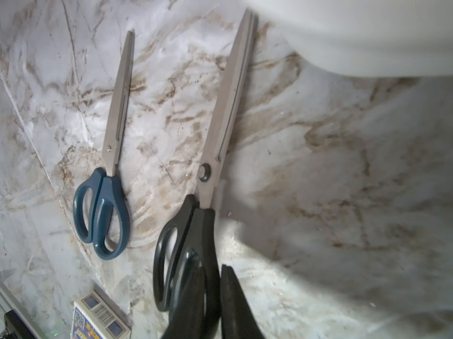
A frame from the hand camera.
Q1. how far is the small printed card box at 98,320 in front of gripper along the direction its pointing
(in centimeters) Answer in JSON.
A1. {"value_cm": 3.5}

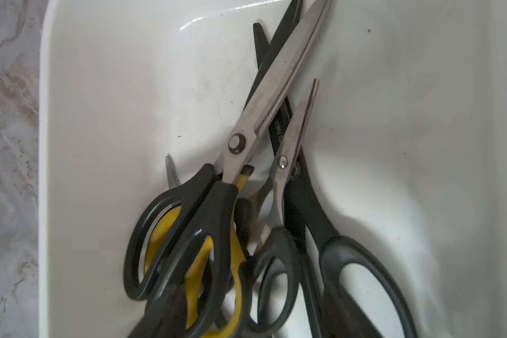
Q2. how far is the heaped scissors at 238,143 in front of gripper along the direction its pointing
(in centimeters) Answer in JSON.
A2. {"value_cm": 4.6}

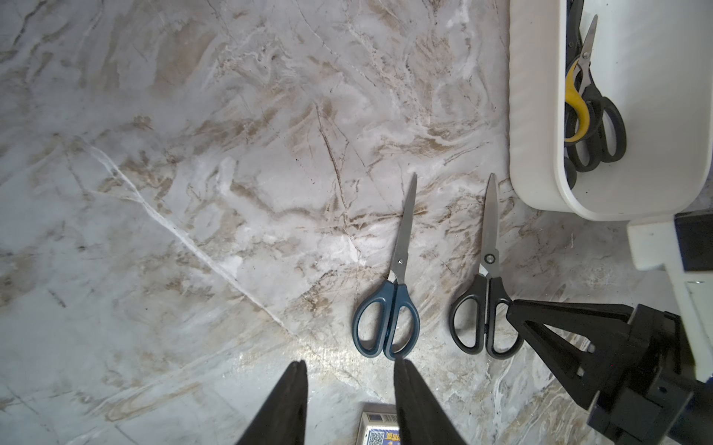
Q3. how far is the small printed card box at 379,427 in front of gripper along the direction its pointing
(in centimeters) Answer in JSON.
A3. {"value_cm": 6.8}

